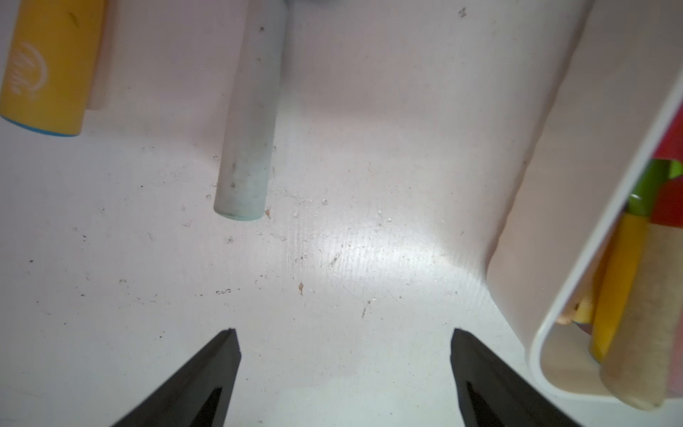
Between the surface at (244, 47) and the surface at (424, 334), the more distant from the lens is the surface at (424, 334).
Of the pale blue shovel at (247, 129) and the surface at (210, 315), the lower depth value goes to the pale blue shovel at (247, 129).
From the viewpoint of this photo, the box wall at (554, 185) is 0.129 m away.
